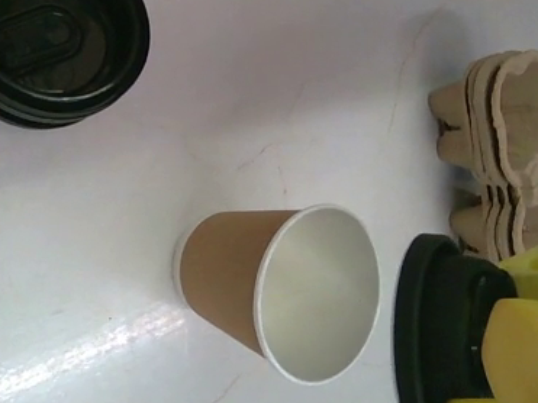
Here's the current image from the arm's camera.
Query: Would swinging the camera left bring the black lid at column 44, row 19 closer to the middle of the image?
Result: Yes
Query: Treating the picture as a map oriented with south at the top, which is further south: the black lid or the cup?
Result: The black lid
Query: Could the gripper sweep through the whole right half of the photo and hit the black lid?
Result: No
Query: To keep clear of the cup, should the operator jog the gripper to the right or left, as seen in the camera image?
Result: Left
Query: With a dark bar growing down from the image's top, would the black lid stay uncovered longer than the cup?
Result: No
